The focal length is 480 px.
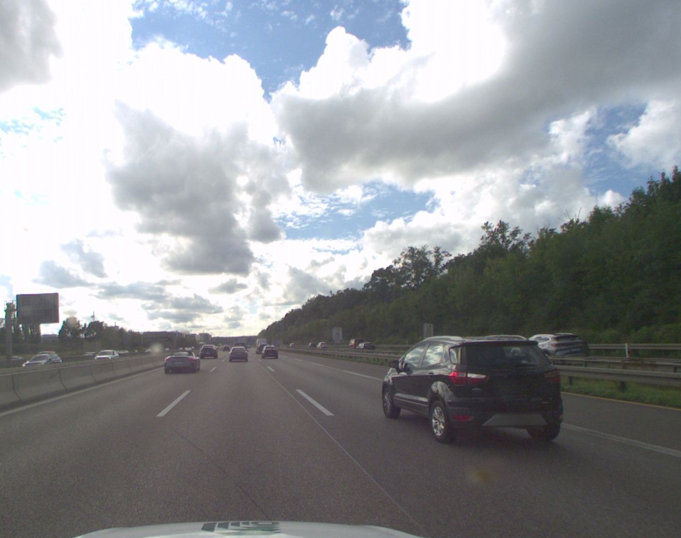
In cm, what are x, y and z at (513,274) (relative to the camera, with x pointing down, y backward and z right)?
(90, -5023, 1555)

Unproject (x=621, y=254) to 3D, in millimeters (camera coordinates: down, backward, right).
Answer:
(-534, -38556, 18602)

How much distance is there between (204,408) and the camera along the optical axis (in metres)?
10.8

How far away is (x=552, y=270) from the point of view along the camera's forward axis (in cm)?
4661

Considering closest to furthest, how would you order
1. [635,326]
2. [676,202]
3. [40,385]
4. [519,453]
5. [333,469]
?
1. [333,469]
2. [519,453]
3. [40,385]
4. [635,326]
5. [676,202]

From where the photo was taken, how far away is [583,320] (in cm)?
4021

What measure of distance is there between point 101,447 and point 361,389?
10.5 m

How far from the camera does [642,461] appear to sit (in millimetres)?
6638

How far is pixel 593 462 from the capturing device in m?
6.46

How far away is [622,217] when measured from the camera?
140 feet

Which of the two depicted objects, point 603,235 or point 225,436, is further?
point 603,235

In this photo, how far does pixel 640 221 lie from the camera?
4024 centimetres

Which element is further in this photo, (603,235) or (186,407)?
(603,235)

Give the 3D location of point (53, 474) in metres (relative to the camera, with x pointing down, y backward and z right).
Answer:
(2.39, -4.82, -3.41)

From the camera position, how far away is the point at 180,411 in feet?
33.4

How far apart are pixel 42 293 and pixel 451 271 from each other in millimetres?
57900

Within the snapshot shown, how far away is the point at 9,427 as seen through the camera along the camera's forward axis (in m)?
7.59

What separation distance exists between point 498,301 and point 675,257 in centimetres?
1855

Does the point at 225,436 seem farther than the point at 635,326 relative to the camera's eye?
No

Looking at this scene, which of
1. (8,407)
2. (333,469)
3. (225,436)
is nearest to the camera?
(333,469)

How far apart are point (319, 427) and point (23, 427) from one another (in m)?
5.78

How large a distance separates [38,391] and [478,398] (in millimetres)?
12953

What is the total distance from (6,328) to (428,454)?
5614 cm
